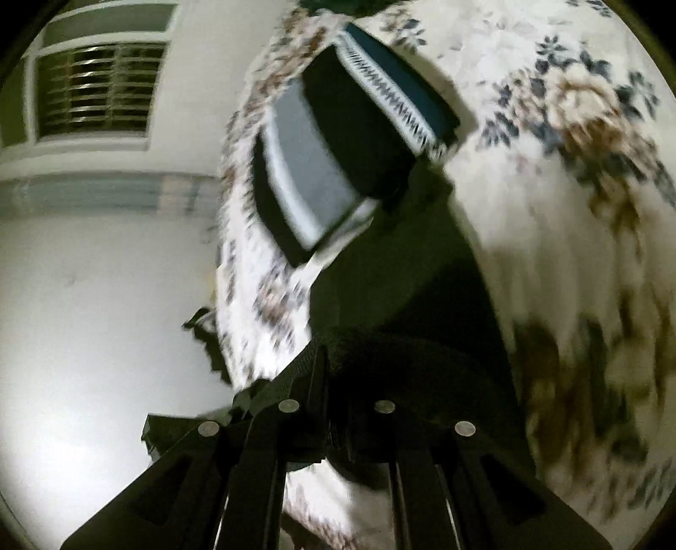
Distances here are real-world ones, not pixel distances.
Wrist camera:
line length the spot at pixel column 315, row 472 to the spot at pixel column 456, row 82: 59.2 centimeters.
camera depth of the spot at pixel column 283, row 102: 31.6 centimeters.
nearer item, the spot at pixel column 456, row 82 vs the spot at pixel column 350, row 235: The spot at pixel column 456, row 82.
the spot at pixel column 306, row 273 z distance from camera: 38.7 centimeters.
the spot at pixel column 185, row 221 observed depth: 173.4 centimeters.
